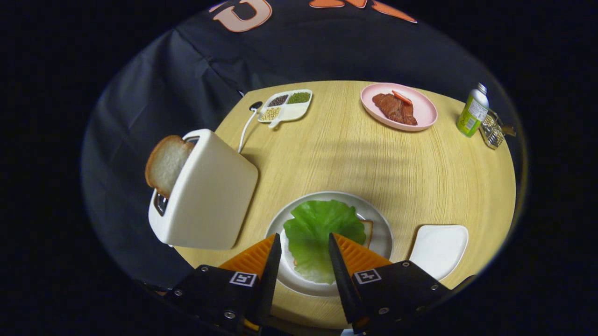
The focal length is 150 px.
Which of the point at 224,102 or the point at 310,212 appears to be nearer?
the point at 310,212

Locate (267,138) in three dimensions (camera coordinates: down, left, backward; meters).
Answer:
(-0.106, 0.095, -0.384)

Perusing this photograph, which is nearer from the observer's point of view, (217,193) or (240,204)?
(217,193)

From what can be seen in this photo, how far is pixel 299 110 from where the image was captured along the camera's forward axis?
0.375 meters

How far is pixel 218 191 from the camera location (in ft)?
0.706

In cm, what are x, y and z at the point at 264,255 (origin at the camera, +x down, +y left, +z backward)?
(7.1, 2.9, -9.8)

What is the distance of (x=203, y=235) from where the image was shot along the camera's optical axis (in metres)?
0.188

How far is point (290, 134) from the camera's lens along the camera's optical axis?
0.364 meters

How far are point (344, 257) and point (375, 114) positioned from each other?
12.44 inches

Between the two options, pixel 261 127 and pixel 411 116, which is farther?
pixel 261 127

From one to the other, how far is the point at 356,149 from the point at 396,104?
16.9 cm

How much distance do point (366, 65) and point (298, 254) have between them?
0.665 m

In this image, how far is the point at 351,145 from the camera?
0.301 metres

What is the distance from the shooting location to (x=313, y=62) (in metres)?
0.471

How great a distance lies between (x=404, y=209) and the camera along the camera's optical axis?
0.212m

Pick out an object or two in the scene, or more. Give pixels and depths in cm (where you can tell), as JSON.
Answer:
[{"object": "wooden table", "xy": [373, 163], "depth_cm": 26.8}, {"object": "tray", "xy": [439, 249]}, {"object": "round plate", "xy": [381, 224], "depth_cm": 19.3}, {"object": "toaster", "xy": [206, 192], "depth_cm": 19.2}]

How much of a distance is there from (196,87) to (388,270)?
1053 mm

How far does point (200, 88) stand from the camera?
589mm
